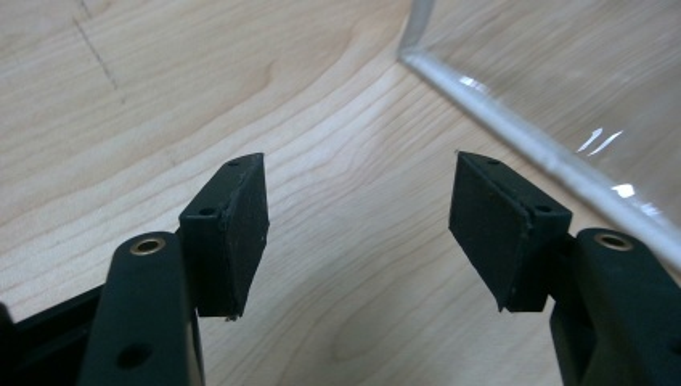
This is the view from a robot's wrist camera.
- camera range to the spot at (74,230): 135 millimeters
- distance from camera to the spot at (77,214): 138 millimeters
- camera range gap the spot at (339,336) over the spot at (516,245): 49 millimeters
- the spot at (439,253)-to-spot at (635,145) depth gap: 26 millimeters
